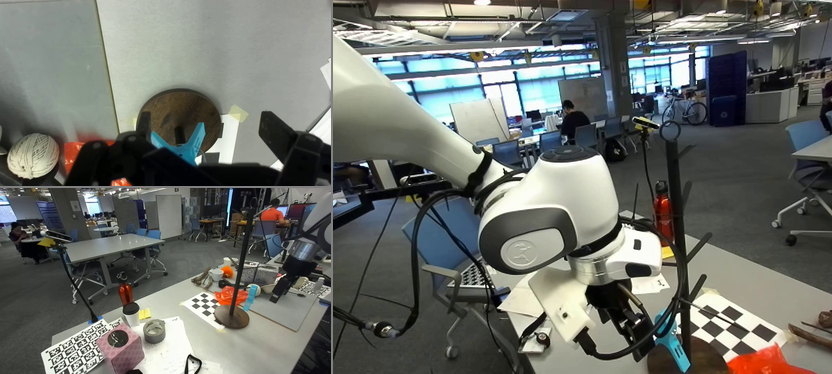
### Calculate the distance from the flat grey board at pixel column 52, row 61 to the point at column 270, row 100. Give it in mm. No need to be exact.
The segment joining the flat grey board at pixel column 52, row 61 and the point at column 270, row 100 has a length of 414 mm.

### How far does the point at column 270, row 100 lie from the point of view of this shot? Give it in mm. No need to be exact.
The camera is separated from the point at column 270, row 100 by 402 mm.

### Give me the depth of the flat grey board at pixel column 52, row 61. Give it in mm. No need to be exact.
Relative to the camera, the flat grey board at pixel column 52, row 61 sits at a depth of 348 mm.

